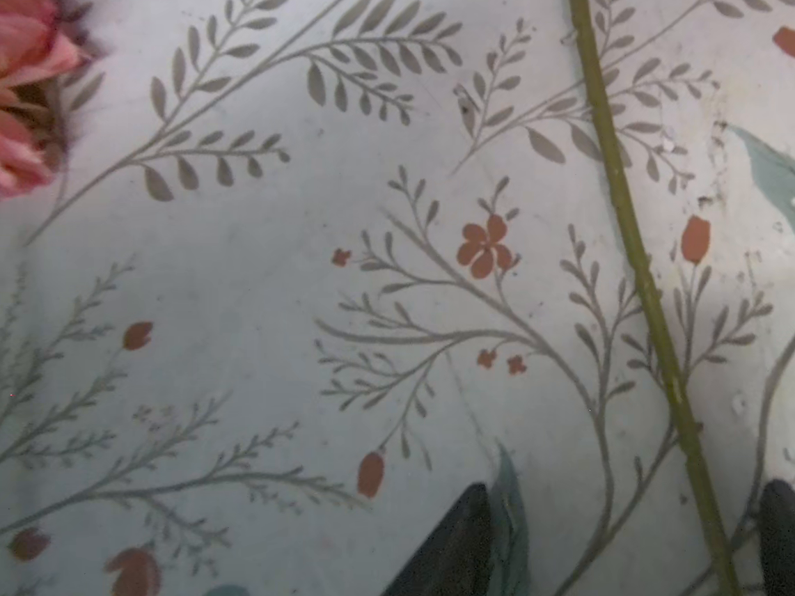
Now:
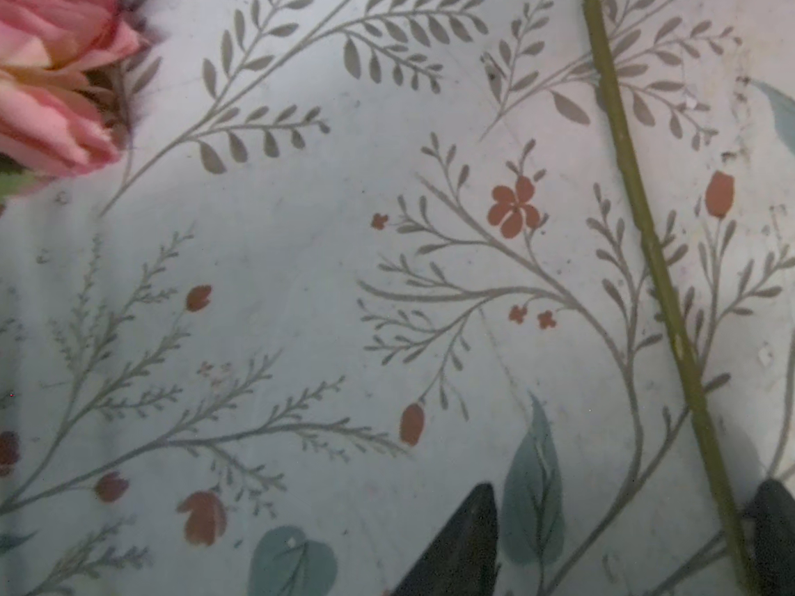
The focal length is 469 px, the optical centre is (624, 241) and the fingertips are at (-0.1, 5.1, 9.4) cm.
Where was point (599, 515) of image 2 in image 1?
[567, 569]
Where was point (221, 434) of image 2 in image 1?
[157, 485]
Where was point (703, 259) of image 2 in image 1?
[678, 305]
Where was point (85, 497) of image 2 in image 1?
out of view
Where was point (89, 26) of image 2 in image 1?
[21, 40]
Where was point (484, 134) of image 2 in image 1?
[455, 169]
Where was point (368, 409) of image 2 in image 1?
[323, 457]
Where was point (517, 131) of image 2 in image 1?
[490, 168]
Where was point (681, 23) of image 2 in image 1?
[659, 64]
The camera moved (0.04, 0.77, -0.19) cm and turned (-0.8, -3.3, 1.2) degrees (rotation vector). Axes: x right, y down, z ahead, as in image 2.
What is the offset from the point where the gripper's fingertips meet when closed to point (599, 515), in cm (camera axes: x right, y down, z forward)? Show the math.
Same point in image 1: (567, 569)
Lens distortion: small
With the camera's turn undone = (567, 569) rotated by (0.8, 3.3, -1.2) degrees = (601, 559)
Disparity in y = 559 - 515 = 44 px
Pixels from centre = 559 - 241 = 318 px
Depth = (focal length · move down - pixels from centre · move ahead) / disparity = (469 · 0.77 - 318 · (-0.19)) / 44 = (361.13 - (-60.42)) / 44 = 421.55 / 44 = 9.6 cm
Right of the camera ≈ -0.5 cm
Down from the camera ≈ 5.2 cm
Offset = (right, down, depth) - fingertips = (-0.5, 5.2, 9.6) - (-0.1, 5.1, 9.4) = (-0.4, 0.1, 0.2) cm
If I closed now, would that point be between the fingertips? yes
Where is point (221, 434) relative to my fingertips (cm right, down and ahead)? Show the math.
Same point in image 1: (157, 485)
Lens distortion: small
With the camera's turn undone = (157, 485) rotated by (0.8, 3.3, -1.2) degrees = (216, 473)
Disparity in y = 473 - 434 = 39 px
Pixels from centre = 473 - 241 = 232 px
Depth = (focal length · move down - pixels from centre · move ahead) / disparity = (469 · 0.77 - 232 · (-0.19)) / 39 = (361.13 - (-44.08)) / 39 = 405.21 / 39 = 10.4 cm
Right of the camera ≈ -9.0 cm
Down from the camera ≈ 4.0 cm
Offset = (right, down, depth) - fingertips = (-9.0, 4.0, 10.4) - (-0.1, 5.1, 9.4) = (-8.9, -1.1, 1.0) cm
If I closed now, would that point be between the fingertips? no
